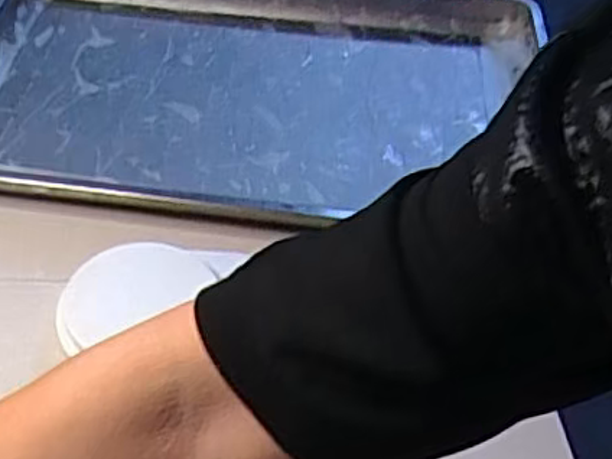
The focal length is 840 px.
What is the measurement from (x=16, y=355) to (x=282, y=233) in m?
0.249

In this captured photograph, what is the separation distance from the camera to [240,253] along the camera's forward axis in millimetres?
717

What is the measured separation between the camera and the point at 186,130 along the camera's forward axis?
866mm

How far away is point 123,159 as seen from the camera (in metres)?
0.818

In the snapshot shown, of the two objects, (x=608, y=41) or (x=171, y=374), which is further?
(x=171, y=374)

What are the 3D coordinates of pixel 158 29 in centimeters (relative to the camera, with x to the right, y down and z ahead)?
(-17.7, -24.0, 99.1)

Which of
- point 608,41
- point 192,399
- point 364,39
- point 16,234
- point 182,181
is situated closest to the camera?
point 608,41

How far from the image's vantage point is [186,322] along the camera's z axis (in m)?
0.321

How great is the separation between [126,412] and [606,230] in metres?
0.173

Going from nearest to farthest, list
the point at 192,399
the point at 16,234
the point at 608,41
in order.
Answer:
the point at 608,41, the point at 192,399, the point at 16,234

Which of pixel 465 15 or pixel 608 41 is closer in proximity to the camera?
pixel 608 41

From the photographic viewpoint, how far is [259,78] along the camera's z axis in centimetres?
93.5

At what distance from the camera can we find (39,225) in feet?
2.441

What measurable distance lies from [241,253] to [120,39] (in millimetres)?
377

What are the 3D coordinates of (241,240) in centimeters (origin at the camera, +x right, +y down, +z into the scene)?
(-5.8, 0.9, 75.1)

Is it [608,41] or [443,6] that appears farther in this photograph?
[443,6]

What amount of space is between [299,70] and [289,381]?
2.310ft

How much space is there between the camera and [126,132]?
844 mm

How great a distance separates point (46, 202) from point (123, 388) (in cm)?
49.4

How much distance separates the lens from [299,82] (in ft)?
3.073

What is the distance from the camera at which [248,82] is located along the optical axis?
36.57 inches

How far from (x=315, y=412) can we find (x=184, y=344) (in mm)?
58

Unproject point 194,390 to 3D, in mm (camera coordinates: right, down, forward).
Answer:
(-41, 58, 307)
